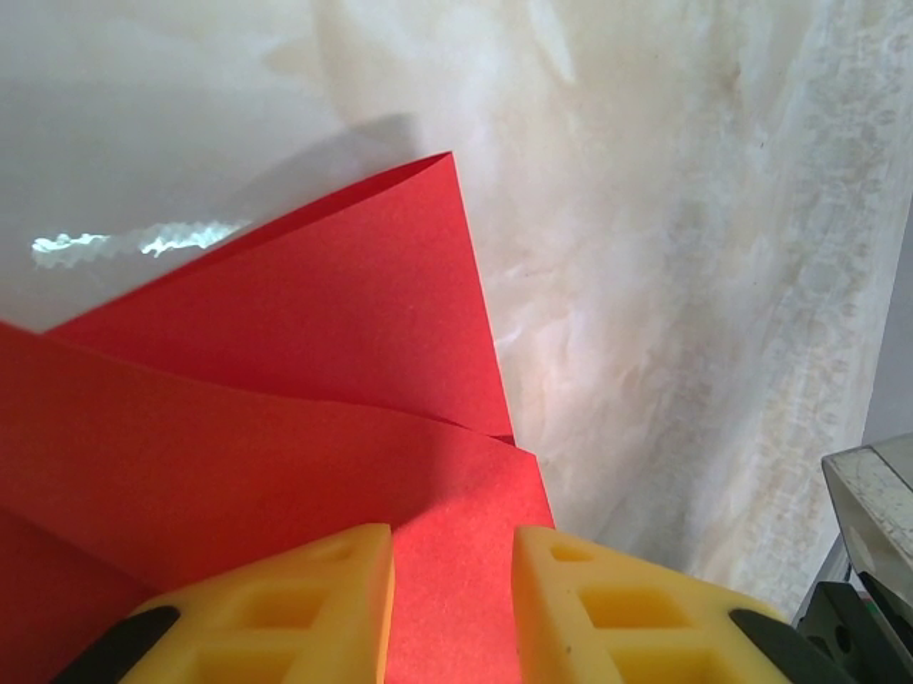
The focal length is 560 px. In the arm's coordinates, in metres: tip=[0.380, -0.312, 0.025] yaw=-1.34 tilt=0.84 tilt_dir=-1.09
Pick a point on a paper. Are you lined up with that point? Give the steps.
Paper: at (150, 480)
Going straight down, the gripper lands at: (425, 536)
Offset right in the image ≈ -0.041 m
Offset up in the image ≈ 0.026 m
Image right, in the arm's axes = (cos(yaw), sin(yaw)) = (cos(-1.34), sin(-1.34)) = (0.229, -0.973)
Image up, in the arm's axes = (-sin(yaw), cos(yaw)) = (0.973, 0.229)
Move = offset right * image right + offset up * image up = -0.041 * (0.229, -0.973) + 0.026 * (0.973, 0.229) = (0.016, 0.046) m
New position = tip + move = (0.380, -0.312) + (0.016, 0.046) = (0.396, -0.266) m
Length of the move = sqrt(0.016^2 + 0.046^2) = 0.049 m
Lined up (within 0.02 m)? 0.049 >= 0.02, so no
